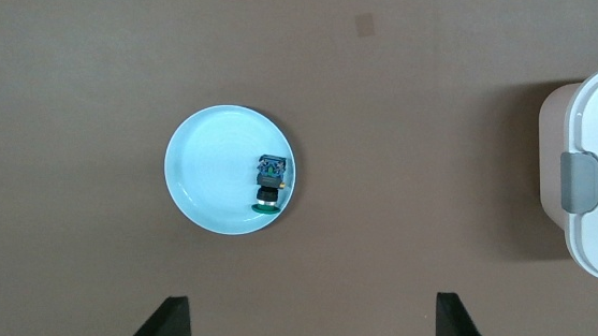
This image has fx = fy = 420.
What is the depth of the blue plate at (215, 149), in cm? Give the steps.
Physical span ~ 18.2 cm
Opposite edges: (229, 105), (229, 233)
Apparent span = 233 - 105 = 128 px
Depth = focal length * physical span / apparent span = 420 * 18.2 / 128 = 59.7 cm
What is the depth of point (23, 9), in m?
0.574
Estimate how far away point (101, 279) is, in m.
0.626
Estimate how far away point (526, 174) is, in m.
0.582
